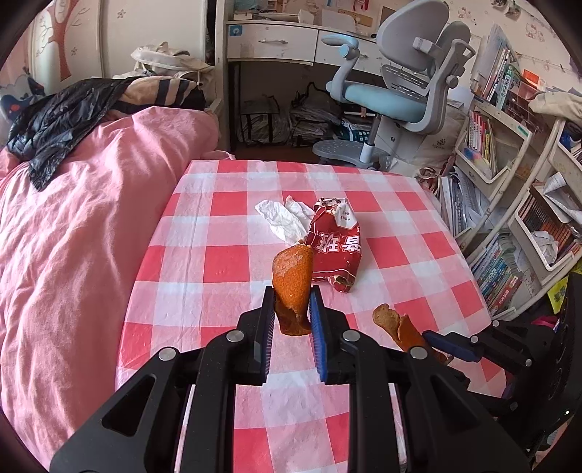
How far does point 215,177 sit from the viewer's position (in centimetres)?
37.3

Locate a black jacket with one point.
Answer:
(62,120)

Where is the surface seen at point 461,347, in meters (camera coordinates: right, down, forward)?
(0.135, 0.087, 0.121)

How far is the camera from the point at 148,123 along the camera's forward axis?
1.292ft

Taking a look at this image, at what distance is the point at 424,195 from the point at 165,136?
568 mm

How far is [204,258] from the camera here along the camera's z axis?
0.875 feet

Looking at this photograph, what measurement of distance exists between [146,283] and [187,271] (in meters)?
0.056

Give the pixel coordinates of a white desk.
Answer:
[291,40]

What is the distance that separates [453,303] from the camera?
249 millimetres

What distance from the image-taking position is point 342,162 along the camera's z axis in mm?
1023

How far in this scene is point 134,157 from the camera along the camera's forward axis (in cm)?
33.3

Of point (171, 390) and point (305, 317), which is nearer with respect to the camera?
point (171, 390)

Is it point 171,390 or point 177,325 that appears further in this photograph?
point 177,325

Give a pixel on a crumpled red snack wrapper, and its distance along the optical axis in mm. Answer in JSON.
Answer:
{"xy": [337, 251], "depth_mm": 281}

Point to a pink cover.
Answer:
(80, 218)

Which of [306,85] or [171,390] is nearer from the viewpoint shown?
[171,390]

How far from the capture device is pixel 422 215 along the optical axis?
36.9 centimetres

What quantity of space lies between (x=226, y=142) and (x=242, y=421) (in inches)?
49.84

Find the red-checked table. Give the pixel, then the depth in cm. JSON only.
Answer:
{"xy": [226, 262], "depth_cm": 26.8}

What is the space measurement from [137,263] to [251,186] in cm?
21.8

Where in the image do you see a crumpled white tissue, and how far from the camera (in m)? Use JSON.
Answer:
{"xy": [282, 218], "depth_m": 0.312}

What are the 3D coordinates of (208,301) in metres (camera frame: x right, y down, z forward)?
(-0.090, 0.072, 0.231)

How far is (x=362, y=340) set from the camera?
0.250 ft
